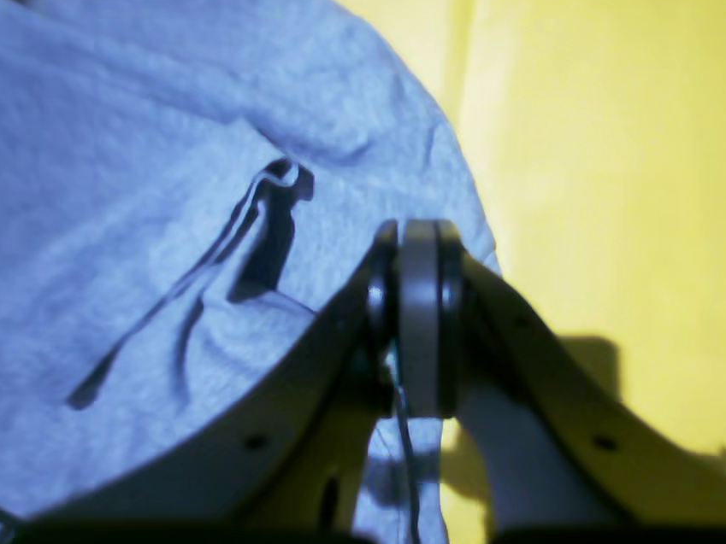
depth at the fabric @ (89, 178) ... 0.257 metres.
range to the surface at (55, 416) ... 0.245 metres.
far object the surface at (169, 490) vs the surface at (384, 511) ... The surface at (384, 511).
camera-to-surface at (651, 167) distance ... 0.243 metres.
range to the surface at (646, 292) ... 0.233 metres.
